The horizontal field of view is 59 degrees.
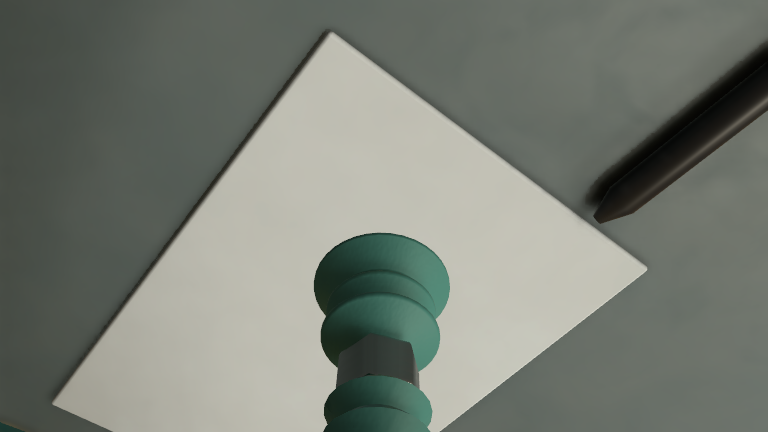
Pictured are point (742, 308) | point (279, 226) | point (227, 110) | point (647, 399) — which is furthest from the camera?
point (647, 399)

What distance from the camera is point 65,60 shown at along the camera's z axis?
21.8cm

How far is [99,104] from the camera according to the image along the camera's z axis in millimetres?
227

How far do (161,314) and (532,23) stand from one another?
181 millimetres

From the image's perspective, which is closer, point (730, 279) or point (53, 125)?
point (53, 125)

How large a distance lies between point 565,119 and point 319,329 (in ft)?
0.42

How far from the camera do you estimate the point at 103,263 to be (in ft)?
0.87

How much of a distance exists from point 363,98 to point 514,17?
0.05 metres

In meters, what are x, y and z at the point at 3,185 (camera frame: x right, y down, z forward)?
(-0.138, -0.011, 0.246)

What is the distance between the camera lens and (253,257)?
25.8 cm

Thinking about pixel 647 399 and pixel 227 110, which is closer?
pixel 227 110

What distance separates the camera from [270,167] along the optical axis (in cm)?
23.6

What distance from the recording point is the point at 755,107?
21.0 centimetres

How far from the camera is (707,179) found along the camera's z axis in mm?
239

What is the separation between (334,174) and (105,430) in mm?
184

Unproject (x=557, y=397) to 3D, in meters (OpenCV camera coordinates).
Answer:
(0.078, 0.081, 0.303)

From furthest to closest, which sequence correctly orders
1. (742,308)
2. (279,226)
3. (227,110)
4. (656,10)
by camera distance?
(742,308), (279,226), (227,110), (656,10)

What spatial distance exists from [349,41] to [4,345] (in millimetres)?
204

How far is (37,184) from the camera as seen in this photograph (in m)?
0.24

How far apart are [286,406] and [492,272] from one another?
0.381 feet

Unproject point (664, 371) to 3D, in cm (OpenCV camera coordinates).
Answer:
(12.1, 6.7, 29.2)

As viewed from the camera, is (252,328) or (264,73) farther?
(252,328)

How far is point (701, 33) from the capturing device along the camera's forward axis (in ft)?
0.69
